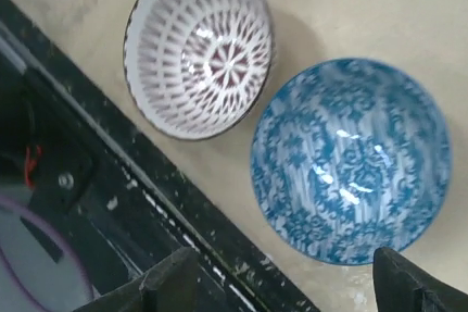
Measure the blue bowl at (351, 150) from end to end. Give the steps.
Real span ≈ 11.6 cm
Opposite edges: (351, 59), (351, 264)
Apparent span = 264 − 59 = 205 px
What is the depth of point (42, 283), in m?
0.432
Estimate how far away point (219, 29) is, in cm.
31.0
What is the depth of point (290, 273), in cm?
32.8
